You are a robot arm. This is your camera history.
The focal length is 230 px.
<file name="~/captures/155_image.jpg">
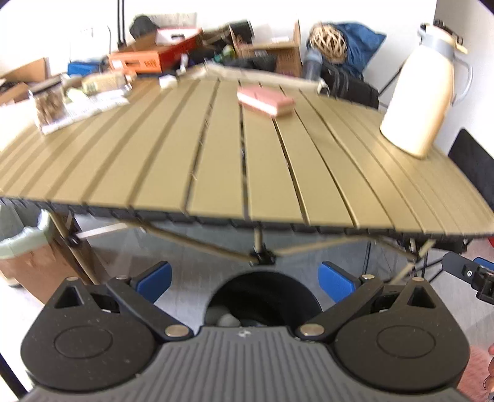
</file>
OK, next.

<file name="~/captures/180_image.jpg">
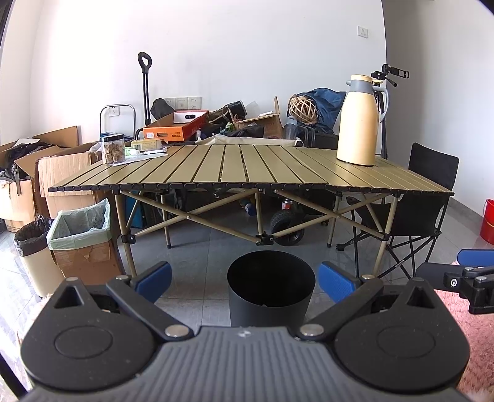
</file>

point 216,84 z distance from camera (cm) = 135.3
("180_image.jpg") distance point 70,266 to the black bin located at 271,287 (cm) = 62.8
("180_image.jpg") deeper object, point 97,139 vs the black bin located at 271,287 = point 97,139
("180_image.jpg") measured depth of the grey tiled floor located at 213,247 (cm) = 112.4
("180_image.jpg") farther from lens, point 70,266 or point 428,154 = point 428,154
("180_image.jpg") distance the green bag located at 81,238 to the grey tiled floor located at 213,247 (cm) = 67.5
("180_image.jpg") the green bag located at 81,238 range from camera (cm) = 53.6
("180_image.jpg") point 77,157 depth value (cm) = 85.6
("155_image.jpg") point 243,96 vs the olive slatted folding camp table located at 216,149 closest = olive slatted folding camp table located at 216,149
